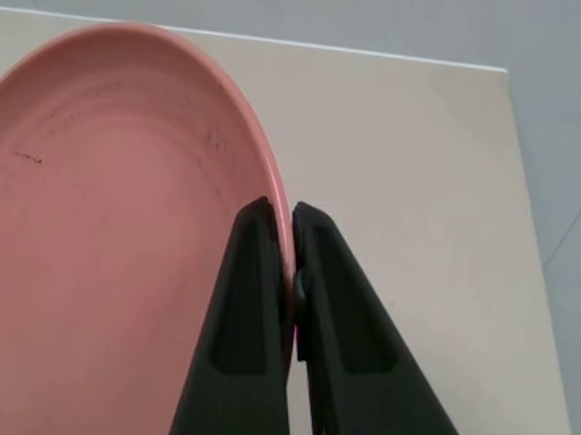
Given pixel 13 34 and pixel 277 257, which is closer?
pixel 277 257

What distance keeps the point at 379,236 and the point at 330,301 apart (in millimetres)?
325

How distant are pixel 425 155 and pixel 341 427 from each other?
0.444 metres

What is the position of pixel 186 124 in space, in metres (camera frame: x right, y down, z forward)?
(-0.029, -0.026, 0.142)

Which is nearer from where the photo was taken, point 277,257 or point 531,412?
point 277,257

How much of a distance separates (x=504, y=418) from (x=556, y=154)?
460mm

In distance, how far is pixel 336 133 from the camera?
0.508m

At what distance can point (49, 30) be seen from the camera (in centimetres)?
63.8

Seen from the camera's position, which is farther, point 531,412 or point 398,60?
point 398,60

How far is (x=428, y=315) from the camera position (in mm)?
356

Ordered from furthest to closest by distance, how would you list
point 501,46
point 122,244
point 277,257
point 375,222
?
1. point 501,46
2. point 375,222
3. point 122,244
4. point 277,257

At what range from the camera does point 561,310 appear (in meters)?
0.849

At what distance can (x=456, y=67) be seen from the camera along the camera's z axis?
601 mm

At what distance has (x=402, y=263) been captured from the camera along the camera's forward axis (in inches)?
15.39

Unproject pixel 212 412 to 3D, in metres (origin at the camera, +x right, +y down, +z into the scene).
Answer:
(-0.011, 0.027, 0.069)

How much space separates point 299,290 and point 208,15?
610 millimetres

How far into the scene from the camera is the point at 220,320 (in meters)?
0.084

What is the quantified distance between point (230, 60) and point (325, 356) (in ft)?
1.866

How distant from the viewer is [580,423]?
41.78 inches

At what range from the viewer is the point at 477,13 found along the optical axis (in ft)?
1.890

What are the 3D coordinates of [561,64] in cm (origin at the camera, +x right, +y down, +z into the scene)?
(29.5, -16.8, 59.5)

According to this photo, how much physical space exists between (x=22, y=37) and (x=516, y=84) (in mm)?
603

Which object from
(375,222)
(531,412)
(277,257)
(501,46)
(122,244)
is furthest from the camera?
(501,46)
